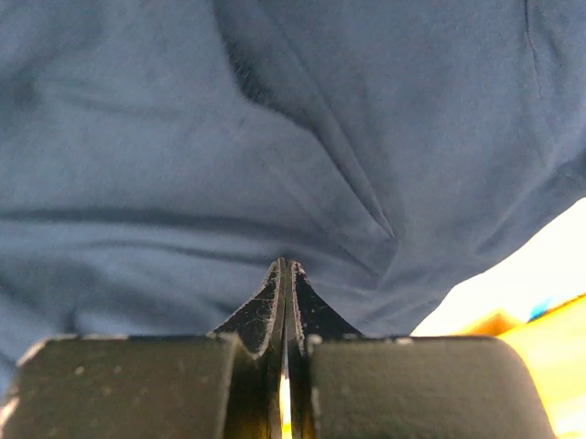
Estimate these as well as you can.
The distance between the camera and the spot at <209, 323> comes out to 0.18 m.
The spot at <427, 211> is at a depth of 0.19 m.
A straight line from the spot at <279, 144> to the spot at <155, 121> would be 0.04 m long.
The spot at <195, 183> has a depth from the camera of 0.13 m.
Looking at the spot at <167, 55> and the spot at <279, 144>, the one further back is the spot at <279, 144>.
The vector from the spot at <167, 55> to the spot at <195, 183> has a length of 0.05 m.
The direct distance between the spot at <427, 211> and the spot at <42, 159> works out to 0.17 m.
